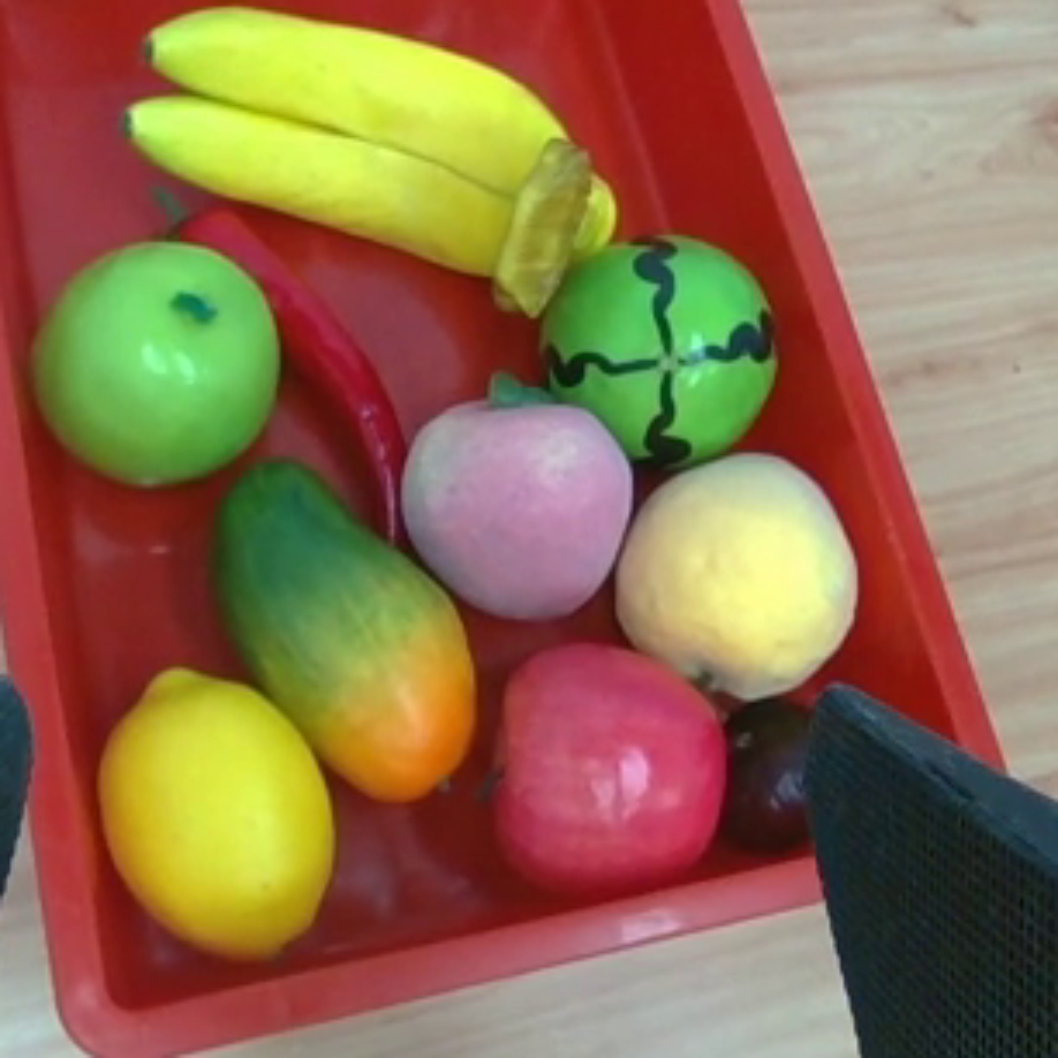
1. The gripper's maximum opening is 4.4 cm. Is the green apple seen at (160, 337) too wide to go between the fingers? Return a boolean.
true
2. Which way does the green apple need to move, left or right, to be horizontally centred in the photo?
right
